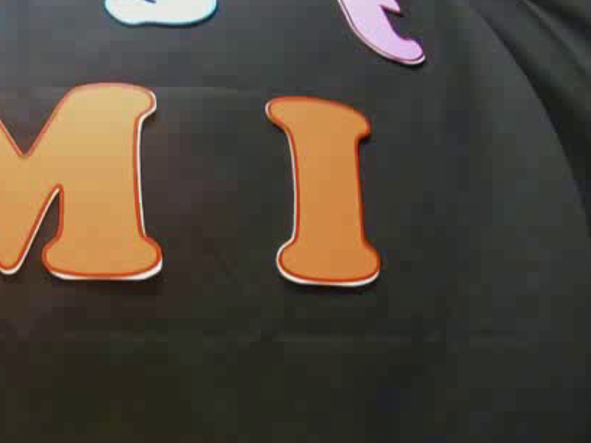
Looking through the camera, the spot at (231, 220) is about 56.3 centimetres away.
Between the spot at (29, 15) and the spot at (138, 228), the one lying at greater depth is the spot at (29, 15).
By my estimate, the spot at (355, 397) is 55.9 centimetres from the camera.
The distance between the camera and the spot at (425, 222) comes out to 64.9 centimetres.
